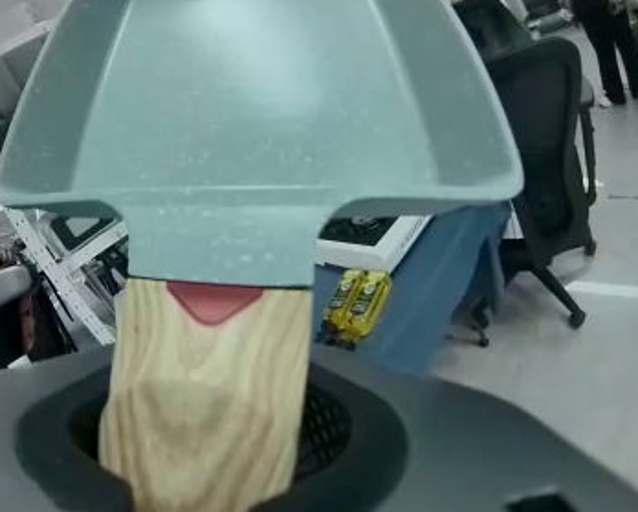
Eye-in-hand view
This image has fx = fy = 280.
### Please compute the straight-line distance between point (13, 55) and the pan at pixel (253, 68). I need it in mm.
1267 mm

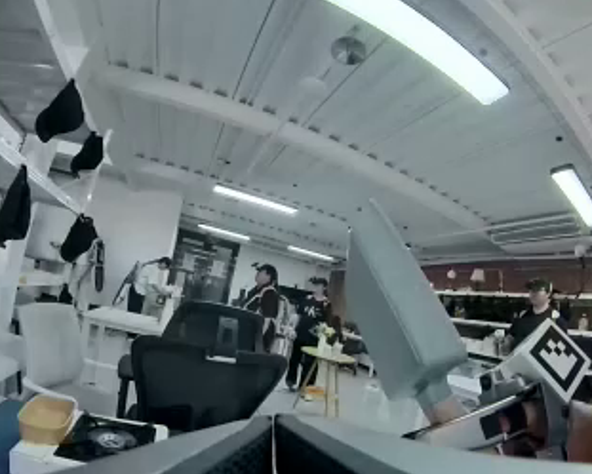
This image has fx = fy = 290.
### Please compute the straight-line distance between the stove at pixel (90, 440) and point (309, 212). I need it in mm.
4439 mm

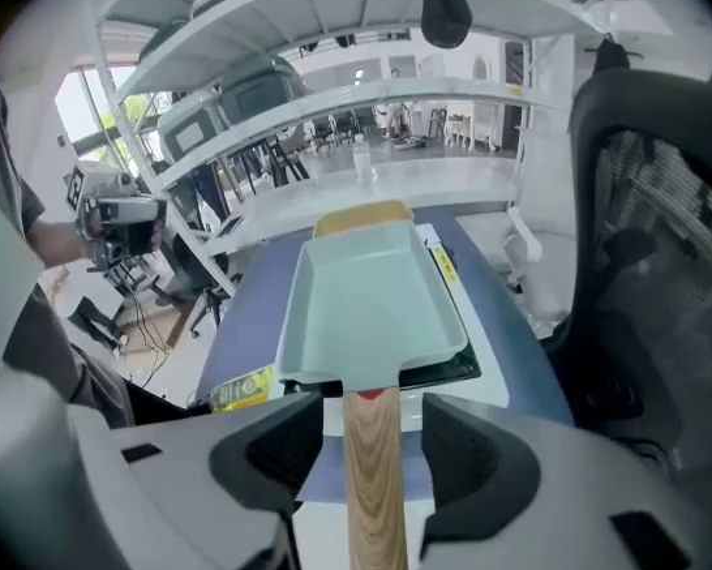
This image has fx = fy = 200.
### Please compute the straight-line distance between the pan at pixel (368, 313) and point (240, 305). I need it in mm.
359 mm

